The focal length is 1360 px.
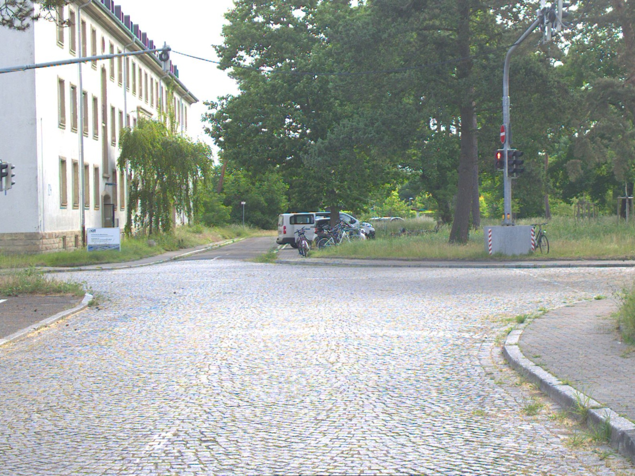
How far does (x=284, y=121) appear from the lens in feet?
201

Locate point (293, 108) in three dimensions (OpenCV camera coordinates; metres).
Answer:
(-1.05, -5.69, 60.14)

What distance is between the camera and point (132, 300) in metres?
25.5

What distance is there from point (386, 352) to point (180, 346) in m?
2.61

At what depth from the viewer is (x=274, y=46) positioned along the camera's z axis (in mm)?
63638

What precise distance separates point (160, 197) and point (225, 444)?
2566 inches

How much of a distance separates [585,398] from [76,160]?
51805 mm

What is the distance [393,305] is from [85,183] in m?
40.8

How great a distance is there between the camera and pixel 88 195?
63.0 meters

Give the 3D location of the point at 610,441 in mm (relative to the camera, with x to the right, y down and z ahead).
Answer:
(1975, 1362, 9146)

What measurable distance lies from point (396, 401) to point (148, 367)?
354 cm

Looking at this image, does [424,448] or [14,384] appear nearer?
[424,448]

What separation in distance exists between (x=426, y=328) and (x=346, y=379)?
5.84 meters

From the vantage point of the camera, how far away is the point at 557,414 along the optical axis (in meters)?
10.8

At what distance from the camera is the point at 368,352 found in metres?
15.2

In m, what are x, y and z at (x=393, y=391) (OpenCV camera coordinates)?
(0.66, 1.33, 11.81)

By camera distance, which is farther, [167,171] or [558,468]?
[167,171]

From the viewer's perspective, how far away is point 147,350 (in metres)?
15.9

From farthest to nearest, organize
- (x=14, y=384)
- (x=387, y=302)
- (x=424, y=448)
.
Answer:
(x=387, y=302) → (x=14, y=384) → (x=424, y=448)

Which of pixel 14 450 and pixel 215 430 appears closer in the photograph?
pixel 14 450

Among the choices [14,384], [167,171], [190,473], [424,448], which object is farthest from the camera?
[167,171]

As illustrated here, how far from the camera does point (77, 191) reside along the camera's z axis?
197ft

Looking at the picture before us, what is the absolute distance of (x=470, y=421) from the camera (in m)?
10.3
